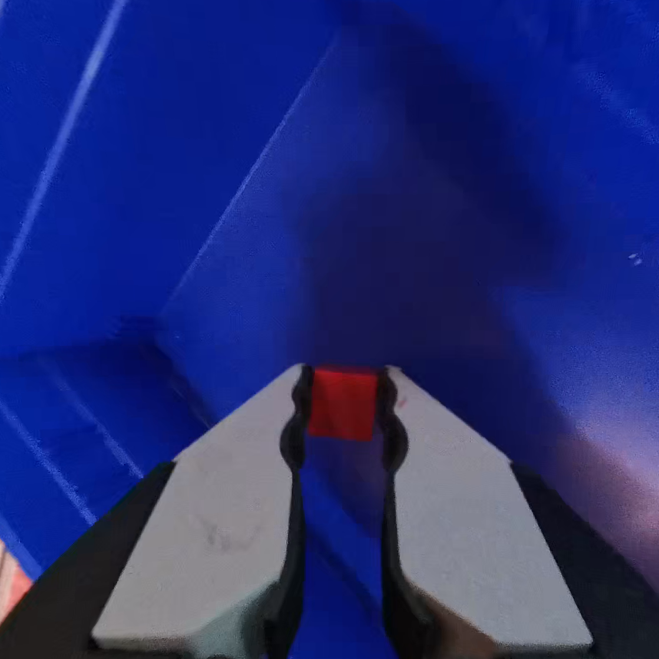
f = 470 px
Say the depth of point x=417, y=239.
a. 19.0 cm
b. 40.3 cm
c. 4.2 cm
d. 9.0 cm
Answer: a
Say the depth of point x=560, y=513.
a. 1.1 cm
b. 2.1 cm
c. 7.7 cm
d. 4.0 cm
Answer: c
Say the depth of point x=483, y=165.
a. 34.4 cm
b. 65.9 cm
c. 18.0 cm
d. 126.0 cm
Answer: c
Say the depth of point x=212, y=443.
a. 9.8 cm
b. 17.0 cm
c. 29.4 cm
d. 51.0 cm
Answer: a
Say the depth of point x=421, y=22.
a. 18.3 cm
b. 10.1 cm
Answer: a
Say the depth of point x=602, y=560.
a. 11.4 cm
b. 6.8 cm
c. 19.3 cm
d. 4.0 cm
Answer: b
